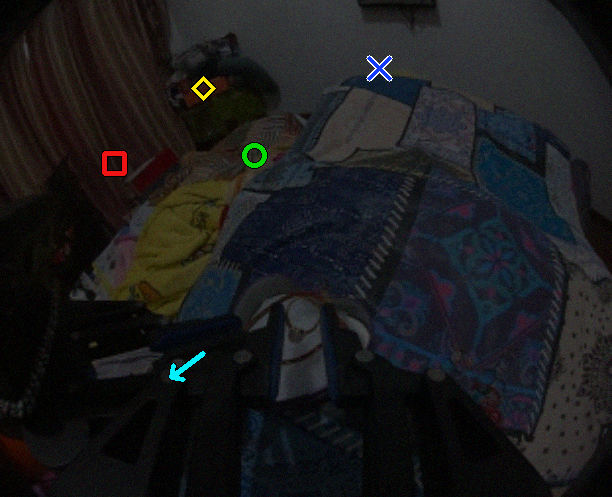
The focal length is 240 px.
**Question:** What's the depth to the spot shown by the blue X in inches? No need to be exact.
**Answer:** approx. 38 inches

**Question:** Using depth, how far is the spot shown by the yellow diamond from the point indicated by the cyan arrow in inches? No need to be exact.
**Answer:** approx. 61 inches

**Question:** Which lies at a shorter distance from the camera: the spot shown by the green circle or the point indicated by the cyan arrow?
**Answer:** the point indicated by the cyan arrow

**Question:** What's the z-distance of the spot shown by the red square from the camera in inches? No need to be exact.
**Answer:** approx. 46 inches

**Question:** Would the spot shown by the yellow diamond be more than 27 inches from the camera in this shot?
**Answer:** yes

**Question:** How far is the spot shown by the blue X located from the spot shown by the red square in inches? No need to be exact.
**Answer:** approx. 70 inches

